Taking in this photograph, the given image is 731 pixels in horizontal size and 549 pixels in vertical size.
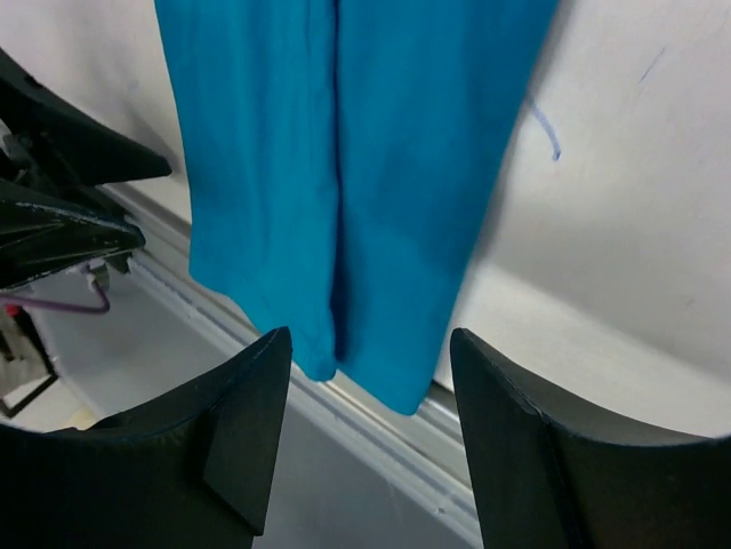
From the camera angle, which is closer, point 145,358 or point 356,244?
point 356,244

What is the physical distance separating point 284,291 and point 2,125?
20.0 centimetres

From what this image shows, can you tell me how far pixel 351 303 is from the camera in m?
0.228

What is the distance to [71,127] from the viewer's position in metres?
0.252

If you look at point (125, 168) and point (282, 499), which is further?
point (282, 499)

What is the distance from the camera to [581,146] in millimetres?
141

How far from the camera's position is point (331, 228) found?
0.209 m

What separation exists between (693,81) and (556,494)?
0.115 metres

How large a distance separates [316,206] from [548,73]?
4.42 inches

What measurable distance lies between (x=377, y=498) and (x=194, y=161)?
0.832 ft

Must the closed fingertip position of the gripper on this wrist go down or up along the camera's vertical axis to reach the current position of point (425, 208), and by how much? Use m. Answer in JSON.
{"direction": "up", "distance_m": 0.047}

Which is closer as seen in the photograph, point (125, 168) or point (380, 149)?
point (380, 149)

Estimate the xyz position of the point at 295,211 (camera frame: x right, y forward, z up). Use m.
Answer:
(-0.040, 0.225, 0.035)

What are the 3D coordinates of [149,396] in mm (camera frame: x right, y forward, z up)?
(-280, 552, -142)

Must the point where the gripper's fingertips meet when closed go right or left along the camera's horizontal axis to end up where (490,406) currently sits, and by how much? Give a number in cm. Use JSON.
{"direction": "right", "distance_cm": 2.8}

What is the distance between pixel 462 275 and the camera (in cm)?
18.5

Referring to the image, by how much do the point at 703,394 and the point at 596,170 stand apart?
0.280 ft

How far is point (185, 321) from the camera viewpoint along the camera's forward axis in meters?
0.384

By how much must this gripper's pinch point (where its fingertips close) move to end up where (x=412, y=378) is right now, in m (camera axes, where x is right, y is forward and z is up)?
(0.020, 0.075, -0.030)

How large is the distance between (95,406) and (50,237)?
2.291 ft

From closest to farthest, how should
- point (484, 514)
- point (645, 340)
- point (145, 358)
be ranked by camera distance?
1. point (484, 514)
2. point (645, 340)
3. point (145, 358)

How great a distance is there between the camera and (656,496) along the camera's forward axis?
0.155 ft

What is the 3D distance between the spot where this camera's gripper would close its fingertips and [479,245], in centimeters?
6.2

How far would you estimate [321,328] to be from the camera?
23.4 cm

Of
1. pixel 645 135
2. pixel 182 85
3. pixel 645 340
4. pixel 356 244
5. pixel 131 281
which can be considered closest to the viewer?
pixel 645 135

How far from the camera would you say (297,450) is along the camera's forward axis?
0.362 meters

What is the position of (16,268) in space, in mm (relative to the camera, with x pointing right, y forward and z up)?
(-189, 234, 7)
